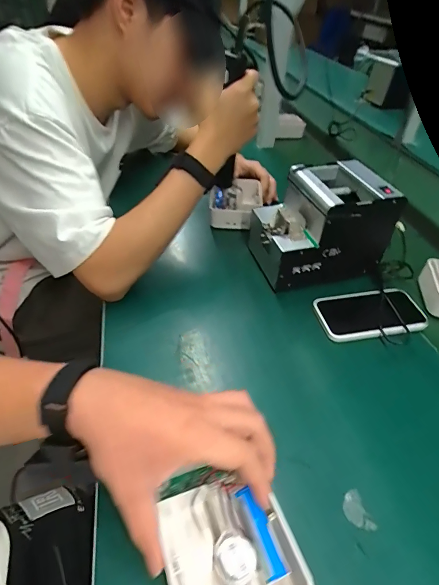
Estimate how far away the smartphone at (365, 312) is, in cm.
50.4
